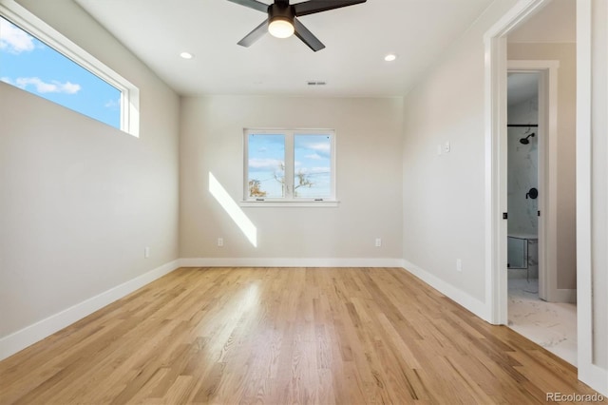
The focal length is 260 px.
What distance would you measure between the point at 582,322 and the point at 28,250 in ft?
10.9

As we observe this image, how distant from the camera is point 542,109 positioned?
8.55 feet

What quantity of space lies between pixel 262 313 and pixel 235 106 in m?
3.04

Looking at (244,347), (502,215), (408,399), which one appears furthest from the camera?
(502,215)

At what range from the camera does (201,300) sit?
99.0 inches

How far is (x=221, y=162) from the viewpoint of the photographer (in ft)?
13.0

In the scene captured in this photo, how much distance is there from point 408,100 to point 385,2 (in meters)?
1.97

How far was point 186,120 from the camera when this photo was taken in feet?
12.9

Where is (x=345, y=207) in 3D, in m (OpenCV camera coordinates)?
(0.63, 0.08, 3.98)

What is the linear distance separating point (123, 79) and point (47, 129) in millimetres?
1120

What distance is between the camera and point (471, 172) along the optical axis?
2312 mm

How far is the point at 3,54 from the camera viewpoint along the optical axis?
1648 mm

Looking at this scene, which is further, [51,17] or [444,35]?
[444,35]

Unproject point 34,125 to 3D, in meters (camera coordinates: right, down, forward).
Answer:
(-1.81, -0.52, 1.74)

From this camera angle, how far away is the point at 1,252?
155cm

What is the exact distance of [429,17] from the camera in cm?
223

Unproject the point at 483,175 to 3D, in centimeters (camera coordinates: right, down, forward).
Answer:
(149, -23, 216)

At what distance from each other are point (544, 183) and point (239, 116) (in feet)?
12.5

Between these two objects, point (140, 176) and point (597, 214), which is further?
point (140, 176)

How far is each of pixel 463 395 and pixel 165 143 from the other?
3894mm

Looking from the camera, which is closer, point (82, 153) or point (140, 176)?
point (82, 153)

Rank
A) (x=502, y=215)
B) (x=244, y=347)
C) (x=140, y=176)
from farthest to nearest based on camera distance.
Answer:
(x=140, y=176)
(x=502, y=215)
(x=244, y=347)

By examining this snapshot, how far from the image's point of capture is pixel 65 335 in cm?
185
